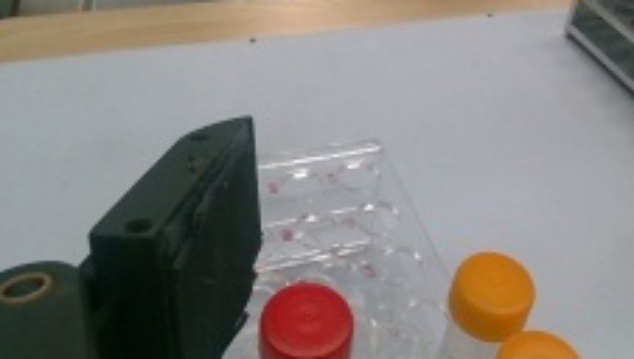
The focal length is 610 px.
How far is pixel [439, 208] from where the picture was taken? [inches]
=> Approximately 13 in.
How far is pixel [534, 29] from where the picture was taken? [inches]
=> Approximately 19 in.
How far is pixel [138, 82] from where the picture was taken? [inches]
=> Approximately 16 in.
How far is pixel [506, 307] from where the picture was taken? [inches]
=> Approximately 6 in.
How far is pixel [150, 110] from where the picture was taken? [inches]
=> Approximately 16 in.
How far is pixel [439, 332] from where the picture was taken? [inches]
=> Approximately 8 in.
